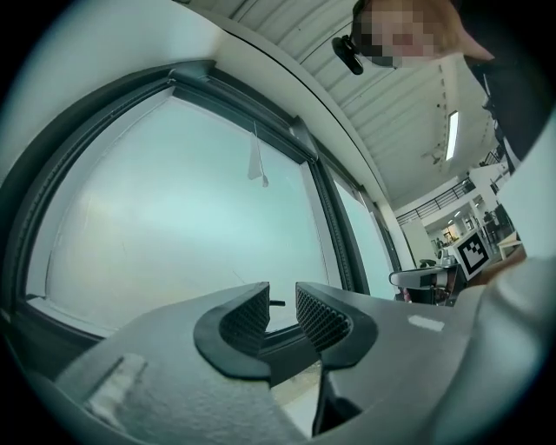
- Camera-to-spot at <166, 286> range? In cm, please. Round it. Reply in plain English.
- Relative to the camera, the spot at <166, 286> sits at a depth of 16 centimetres.
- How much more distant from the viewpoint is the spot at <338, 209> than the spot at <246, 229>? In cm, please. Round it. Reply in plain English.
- Along the depth axis, the spot at <338, 209> lies beyond the spot at <246, 229> by 23 centimetres.
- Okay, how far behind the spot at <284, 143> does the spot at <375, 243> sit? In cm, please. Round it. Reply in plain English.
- The distance from the camera to the spot at <375, 243> minus the distance to the spot at <284, 143> comes out to 70 centimetres.
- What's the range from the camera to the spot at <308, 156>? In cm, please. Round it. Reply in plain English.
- The spot at <308, 156> is at a depth of 68 centimetres.
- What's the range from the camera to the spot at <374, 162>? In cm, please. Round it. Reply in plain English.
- The z-distance from the camera to the spot at <374, 162> is 194 centimetres.
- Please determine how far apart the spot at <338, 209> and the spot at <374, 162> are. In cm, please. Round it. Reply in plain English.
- The Euclidean distance from the spot at <338, 209> to the spot at <374, 162> measures 219 centimetres.
